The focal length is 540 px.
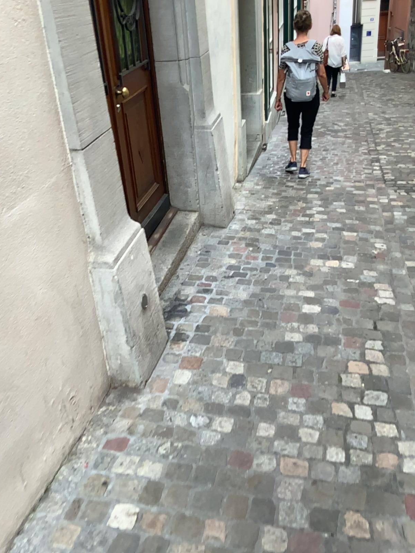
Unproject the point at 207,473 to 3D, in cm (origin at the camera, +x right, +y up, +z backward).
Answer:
(0, -71, -200)

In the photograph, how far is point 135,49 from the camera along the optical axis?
3.42m

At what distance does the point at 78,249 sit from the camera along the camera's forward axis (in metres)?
2.13

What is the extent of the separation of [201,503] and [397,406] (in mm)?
946

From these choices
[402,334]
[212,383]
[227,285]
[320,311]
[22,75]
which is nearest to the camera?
[22,75]

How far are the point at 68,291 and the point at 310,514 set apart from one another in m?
1.15

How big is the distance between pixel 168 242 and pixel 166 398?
1534mm

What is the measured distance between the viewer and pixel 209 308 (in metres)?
3.10

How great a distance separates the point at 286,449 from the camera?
82.6 inches

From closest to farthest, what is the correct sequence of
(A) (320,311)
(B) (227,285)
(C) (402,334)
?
(C) (402,334) → (A) (320,311) → (B) (227,285)

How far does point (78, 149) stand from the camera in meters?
2.01

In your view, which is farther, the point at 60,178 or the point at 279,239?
the point at 279,239

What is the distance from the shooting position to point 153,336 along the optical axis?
2.56 metres

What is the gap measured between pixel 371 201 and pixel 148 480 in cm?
359

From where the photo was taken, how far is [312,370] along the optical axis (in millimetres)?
2553

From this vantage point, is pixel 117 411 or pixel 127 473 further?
pixel 117 411

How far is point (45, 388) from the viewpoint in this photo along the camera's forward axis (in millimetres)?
1910

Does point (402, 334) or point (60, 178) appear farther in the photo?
point (402, 334)

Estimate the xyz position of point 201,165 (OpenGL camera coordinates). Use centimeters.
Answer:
(-4, 83, -401)

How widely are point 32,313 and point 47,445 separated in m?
0.50

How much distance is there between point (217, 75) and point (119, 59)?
49.8 inches

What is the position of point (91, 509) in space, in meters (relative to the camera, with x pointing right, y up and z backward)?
(-0.39, -0.78, -1.86)

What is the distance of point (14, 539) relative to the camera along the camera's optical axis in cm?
176
